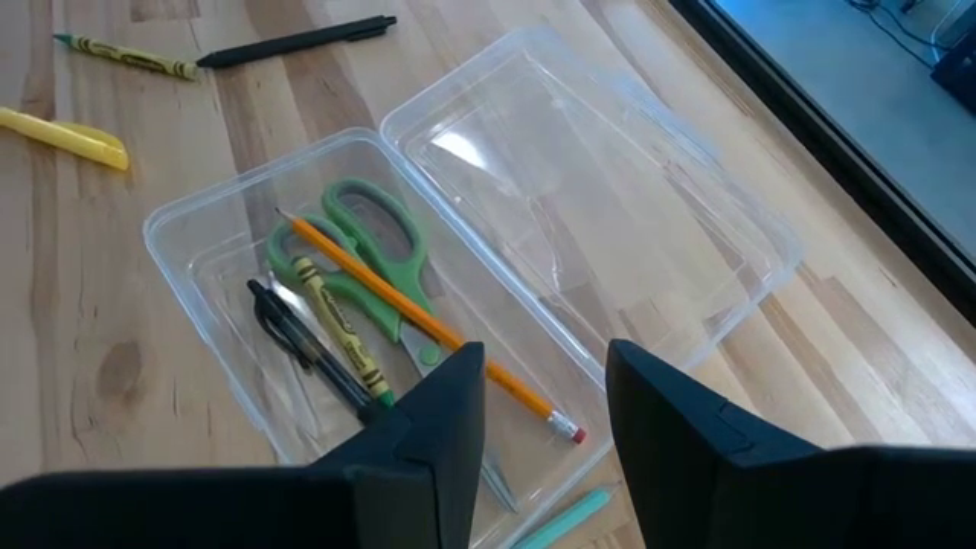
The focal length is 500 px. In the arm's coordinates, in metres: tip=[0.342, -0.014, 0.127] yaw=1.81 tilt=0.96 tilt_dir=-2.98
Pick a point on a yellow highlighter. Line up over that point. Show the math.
Yellow highlighter: at (77, 138)
Spot straight below the gripper: (485, 491)
Gap right in the picture: about -0.234 m
Gap up in the picture: about 0.171 m
Picture right, in the arm's axes = (cos(yaw), sin(yaw)) = (cos(1.81), sin(1.81)) = (-0.237, 0.972)
Picture up, in the arm's axes = (-sin(yaw), cos(yaw)) = (-0.972, -0.237)
Move = gap right * picture right + gap up * picture up = -0.234 * (-0.237, 0.972) + 0.171 * (-0.972, -0.237) = (-0.111, -0.268) m
New position = tip + move = (0.342, -0.014) + (-0.111, -0.268) = (0.231, -0.282) m
Length of the move = sqrt((-0.111)^2 + (-0.268)^2) = 0.290 m
Lined up before the move (within 0.02 m)? 0.290 >= 0.02, so no
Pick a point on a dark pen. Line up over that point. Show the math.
Dark pen: at (290, 333)
Spot straight below the gripper: (485, 491)
Gap right in the picture: about -0.097 m
Gap up in the picture: about 0.066 m
Picture right, in the arm's axes = (cos(yaw), sin(yaw)) = (cos(1.81), sin(1.81)) = (-0.237, 0.972)
Picture up, in the arm's axes = (-sin(yaw), cos(yaw)) = (-0.972, -0.237)
Move = gap right * picture right + gap up * picture up = -0.097 * (-0.237, 0.972) + 0.066 * (-0.972, -0.237) = (-0.041, -0.110) m
New position = tip + move = (0.342, -0.014) + (-0.041, -0.110) = (0.301, -0.124) m
Length of the move = sqrt((-0.041)^2 + (-0.110)^2) = 0.117 m
Lined up before the move (within 0.02 m)? 0.117 >= 0.02, so no
